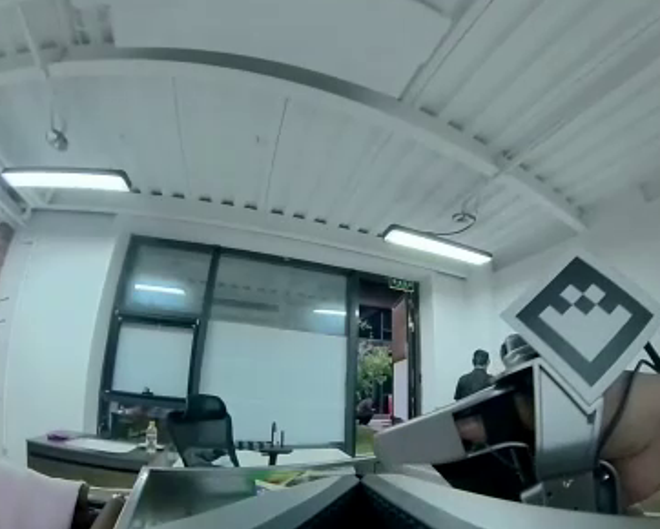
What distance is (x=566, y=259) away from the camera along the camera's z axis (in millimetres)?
117

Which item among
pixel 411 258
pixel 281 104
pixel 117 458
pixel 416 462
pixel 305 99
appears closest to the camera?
pixel 416 462

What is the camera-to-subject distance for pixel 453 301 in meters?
3.50

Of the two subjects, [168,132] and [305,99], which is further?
[168,132]

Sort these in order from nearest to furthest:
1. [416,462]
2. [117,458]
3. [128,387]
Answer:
[416,462], [117,458], [128,387]

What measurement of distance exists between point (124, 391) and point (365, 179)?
120.40 inches

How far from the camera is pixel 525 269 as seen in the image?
294.7 centimetres

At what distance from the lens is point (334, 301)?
3320 millimetres

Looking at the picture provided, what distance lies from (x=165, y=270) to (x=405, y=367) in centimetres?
304.1

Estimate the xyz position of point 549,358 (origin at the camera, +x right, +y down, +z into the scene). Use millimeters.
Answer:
(99, 37, 95)

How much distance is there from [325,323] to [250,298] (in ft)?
2.95

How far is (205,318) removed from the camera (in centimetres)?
275.8

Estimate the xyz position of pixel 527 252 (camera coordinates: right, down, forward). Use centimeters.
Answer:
(245.2, -26.6, 300.2)

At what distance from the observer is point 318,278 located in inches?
133.32

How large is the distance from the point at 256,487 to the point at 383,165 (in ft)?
8.03

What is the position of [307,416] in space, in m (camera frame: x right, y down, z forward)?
(-0.279, 1.609, 2.638)

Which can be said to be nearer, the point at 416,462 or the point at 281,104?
the point at 416,462

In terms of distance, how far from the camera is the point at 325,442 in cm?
255.8

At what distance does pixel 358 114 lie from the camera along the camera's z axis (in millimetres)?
1685

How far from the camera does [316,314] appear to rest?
3.18m

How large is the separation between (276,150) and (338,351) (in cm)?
215.3

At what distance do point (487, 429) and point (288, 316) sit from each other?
3.05m

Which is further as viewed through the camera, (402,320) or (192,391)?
(402,320)
